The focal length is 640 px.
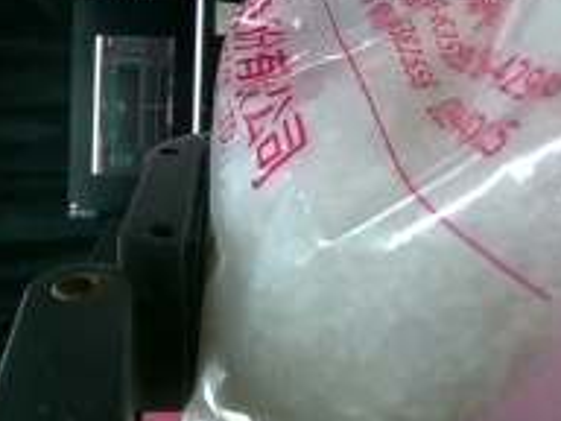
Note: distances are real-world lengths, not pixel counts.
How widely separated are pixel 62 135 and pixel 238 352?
212.7cm

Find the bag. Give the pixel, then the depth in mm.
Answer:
(518, 176), 63 mm

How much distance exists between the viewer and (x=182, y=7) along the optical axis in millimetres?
1645

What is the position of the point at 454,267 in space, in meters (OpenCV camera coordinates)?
(0.018, 0.006, 0.065)

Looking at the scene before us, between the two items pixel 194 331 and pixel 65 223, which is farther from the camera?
pixel 65 223

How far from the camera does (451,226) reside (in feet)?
0.216

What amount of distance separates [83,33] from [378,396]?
1.760 m

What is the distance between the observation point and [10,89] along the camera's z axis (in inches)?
80.24

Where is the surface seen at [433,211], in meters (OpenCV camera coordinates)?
(0.016, 0.000, 0.068)

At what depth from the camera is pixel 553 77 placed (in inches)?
2.60

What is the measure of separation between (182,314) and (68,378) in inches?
0.97

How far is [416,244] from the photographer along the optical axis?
68 millimetres

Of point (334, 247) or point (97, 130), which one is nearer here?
point (334, 247)

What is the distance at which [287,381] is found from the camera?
7.6 centimetres

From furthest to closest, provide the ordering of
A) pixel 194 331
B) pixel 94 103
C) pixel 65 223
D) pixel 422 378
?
pixel 65 223
pixel 94 103
pixel 194 331
pixel 422 378

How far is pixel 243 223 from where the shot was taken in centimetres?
8.7

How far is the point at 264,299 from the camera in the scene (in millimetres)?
80
